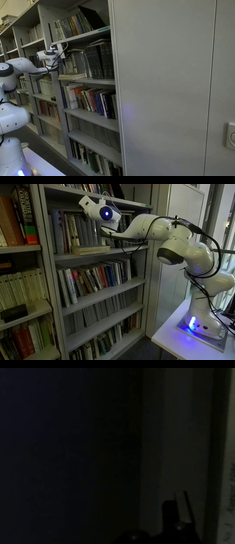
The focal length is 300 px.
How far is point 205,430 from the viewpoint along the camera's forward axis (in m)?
0.323

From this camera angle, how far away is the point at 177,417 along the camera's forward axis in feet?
1.081

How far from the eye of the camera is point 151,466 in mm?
349

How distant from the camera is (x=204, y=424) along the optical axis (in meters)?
0.322

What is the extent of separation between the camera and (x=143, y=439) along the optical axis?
0.345 metres

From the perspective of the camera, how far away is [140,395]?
1.074 feet

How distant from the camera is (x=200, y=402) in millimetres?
320

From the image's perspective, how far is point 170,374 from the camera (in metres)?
0.324

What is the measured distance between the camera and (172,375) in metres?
0.323
